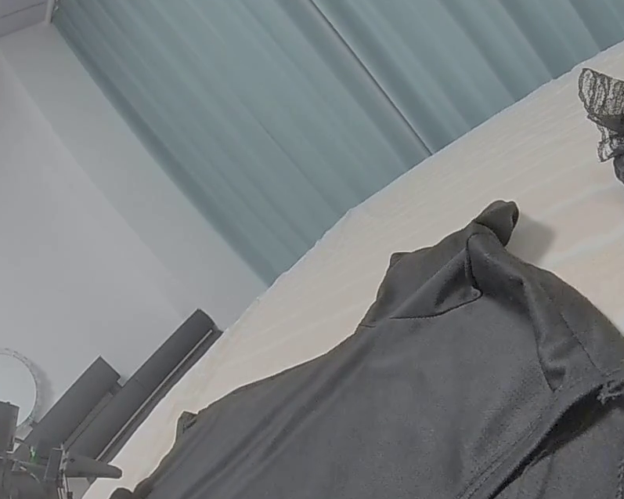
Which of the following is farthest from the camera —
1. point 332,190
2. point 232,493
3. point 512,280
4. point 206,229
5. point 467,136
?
point 206,229

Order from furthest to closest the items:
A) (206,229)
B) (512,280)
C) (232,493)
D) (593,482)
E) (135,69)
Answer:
1. (206,229)
2. (135,69)
3. (232,493)
4. (512,280)
5. (593,482)

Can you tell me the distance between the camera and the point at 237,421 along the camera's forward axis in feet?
1.320

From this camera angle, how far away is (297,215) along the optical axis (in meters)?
2.342

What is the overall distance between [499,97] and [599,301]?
144.6cm

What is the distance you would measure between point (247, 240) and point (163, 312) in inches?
27.75

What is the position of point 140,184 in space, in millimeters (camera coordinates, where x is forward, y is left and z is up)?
(2700, 1124, 429)

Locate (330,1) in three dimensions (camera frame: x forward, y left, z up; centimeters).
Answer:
(154.6, -2.6, 98.7)

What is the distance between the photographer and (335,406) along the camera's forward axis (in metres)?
0.268

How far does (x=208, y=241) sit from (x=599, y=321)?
2.789 metres

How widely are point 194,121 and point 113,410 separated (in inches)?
65.00

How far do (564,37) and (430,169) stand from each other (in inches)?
28.96

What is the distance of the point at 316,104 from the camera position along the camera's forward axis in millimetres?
1853

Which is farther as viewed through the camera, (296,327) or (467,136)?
(467,136)

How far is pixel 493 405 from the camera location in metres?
0.153

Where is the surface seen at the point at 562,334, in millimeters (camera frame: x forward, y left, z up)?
(139, -99, -33)

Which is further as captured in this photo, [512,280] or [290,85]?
[290,85]

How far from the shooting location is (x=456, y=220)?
17.35 inches

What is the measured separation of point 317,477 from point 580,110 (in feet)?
1.801

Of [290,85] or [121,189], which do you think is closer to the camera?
[290,85]

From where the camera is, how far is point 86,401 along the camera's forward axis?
2.154 metres

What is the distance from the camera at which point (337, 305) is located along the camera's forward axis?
51.0 centimetres

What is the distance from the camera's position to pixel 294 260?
8.457ft
